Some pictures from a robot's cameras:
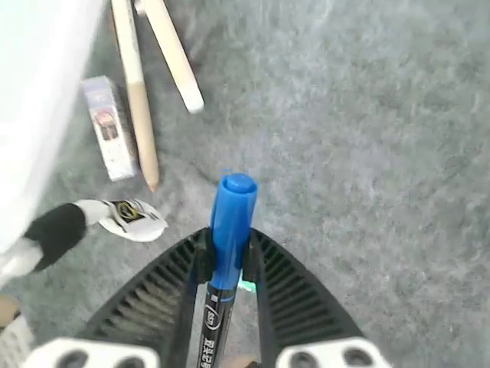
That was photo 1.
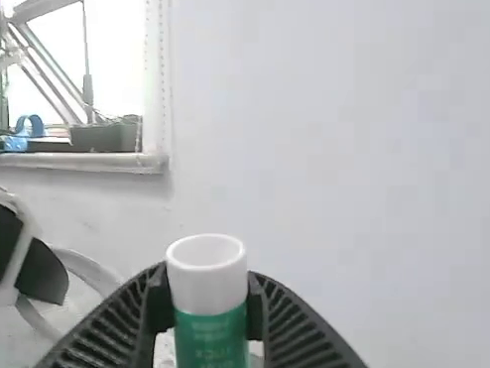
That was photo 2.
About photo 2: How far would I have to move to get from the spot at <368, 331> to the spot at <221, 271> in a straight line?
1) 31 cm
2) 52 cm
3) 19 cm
2)
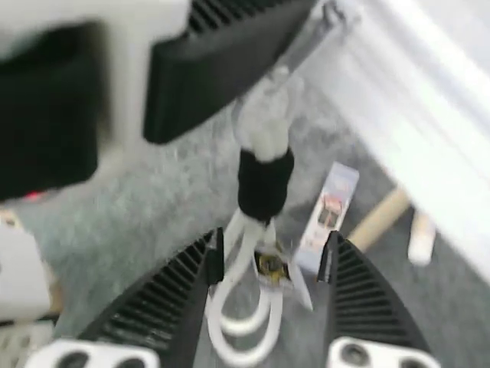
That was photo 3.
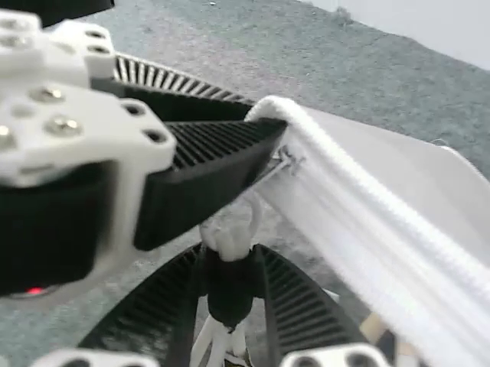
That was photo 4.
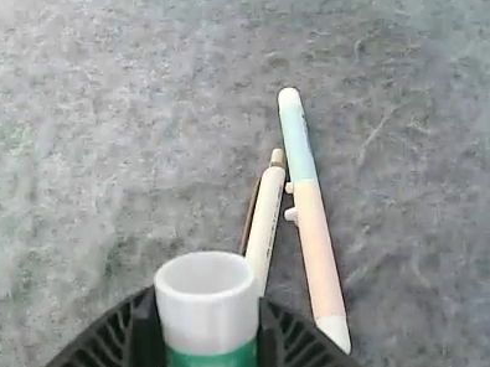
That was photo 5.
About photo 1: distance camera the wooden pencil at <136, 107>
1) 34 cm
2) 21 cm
2)
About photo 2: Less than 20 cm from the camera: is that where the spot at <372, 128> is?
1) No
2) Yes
1)
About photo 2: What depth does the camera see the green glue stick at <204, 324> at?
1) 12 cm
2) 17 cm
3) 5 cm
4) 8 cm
1)
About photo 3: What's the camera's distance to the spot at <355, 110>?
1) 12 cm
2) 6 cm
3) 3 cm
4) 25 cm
1)
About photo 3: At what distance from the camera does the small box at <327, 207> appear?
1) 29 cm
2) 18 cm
2)
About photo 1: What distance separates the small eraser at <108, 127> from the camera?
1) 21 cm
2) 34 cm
1)
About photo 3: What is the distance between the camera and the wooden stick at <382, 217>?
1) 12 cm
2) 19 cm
2)
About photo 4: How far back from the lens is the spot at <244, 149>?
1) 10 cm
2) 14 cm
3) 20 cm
1)
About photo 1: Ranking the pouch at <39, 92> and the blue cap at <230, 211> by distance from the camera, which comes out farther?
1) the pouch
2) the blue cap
1)
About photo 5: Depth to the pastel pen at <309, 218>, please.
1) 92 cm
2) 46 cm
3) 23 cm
3)
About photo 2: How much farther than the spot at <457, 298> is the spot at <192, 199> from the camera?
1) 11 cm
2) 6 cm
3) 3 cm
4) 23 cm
4)
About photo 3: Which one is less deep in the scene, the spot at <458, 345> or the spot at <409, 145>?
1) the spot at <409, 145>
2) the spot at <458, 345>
1)
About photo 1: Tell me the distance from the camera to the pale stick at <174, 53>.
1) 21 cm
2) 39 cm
1)
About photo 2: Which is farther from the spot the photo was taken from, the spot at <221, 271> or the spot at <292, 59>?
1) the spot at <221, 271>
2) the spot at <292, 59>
2)
